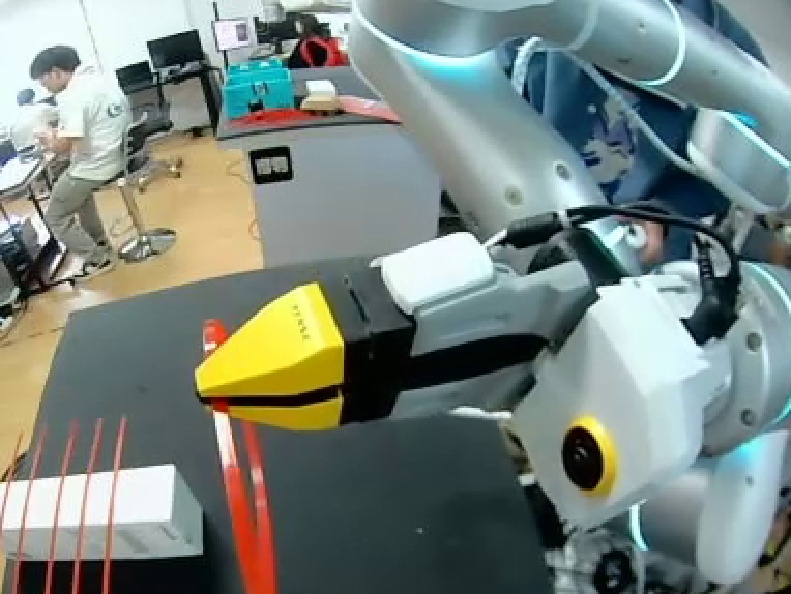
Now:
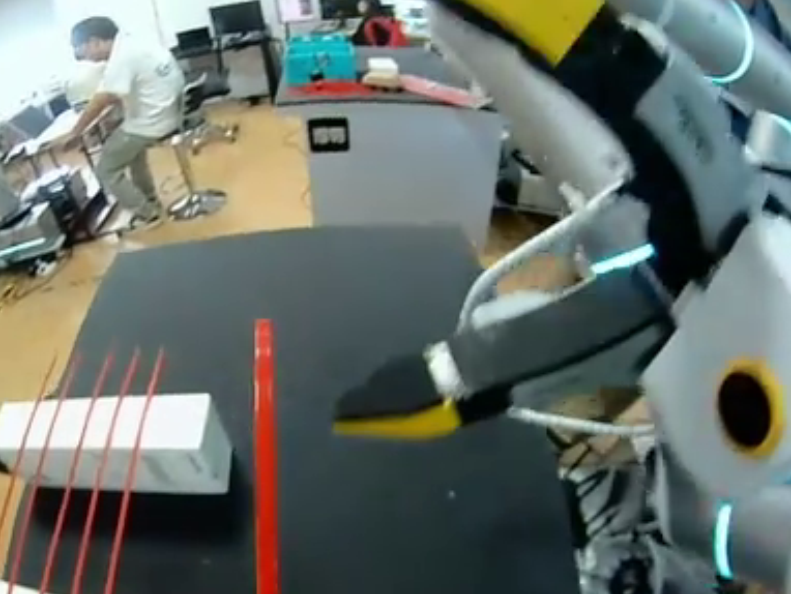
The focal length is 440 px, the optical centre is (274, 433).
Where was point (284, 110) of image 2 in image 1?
[226, 143]
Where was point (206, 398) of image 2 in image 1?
[170, 468]
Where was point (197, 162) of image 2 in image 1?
[144, 201]
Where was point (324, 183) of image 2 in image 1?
[269, 215]
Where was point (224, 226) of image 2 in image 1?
[175, 271]
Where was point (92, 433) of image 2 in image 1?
[65, 510]
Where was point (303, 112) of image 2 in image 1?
[244, 144]
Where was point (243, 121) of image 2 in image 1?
[186, 154]
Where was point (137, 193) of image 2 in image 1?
[87, 238]
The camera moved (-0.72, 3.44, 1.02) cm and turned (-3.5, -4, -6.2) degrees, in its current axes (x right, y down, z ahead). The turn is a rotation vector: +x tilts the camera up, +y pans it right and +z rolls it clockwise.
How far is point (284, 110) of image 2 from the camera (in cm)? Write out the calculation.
In image 1: (226, 143)
Lens distortion: too large to triangulate
Estimated depth ≈ 131.5 cm
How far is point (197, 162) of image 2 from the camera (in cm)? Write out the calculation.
In image 1: (144, 201)
Lens distortion: too large to triangulate
Estimated depth ≈ 282.5 cm
